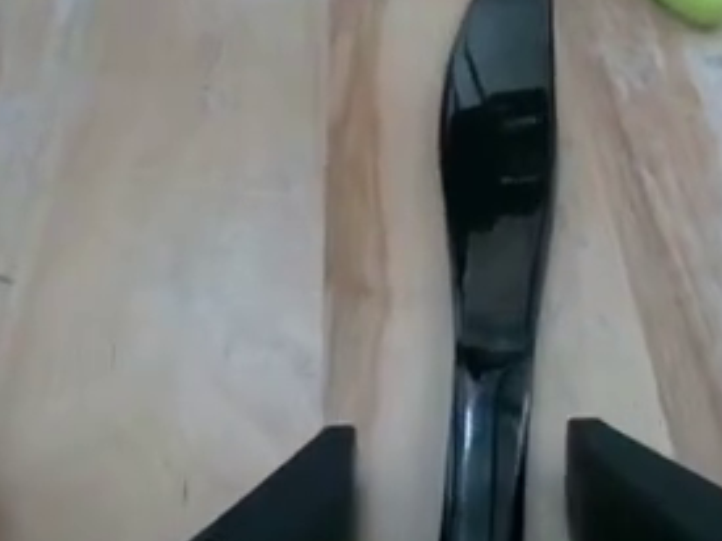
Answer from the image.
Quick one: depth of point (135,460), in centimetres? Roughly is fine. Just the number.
11

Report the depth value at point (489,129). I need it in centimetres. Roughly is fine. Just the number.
14

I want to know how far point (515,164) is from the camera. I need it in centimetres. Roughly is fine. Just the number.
13

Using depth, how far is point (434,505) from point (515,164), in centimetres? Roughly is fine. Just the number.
6

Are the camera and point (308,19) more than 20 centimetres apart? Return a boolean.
False

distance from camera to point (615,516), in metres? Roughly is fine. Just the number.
0.09

